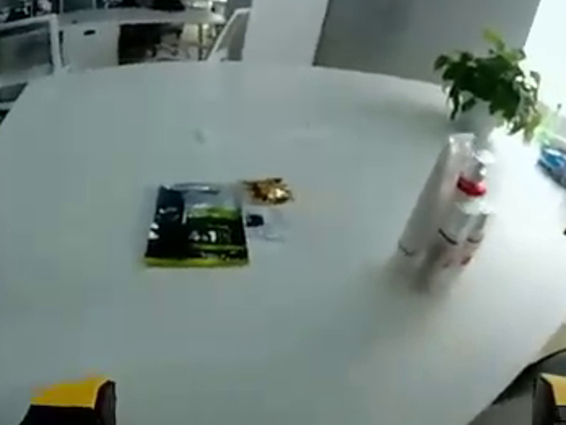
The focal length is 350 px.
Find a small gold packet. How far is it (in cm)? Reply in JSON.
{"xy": [269, 189], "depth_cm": 49.5}
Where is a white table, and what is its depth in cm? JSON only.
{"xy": [285, 359], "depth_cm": 29.6}
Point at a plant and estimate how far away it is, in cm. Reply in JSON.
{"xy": [491, 87], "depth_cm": 90.2}
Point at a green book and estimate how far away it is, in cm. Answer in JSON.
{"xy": [199, 225], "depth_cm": 40.0}
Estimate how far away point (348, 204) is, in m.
0.519
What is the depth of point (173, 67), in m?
0.910
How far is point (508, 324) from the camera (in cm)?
39.1
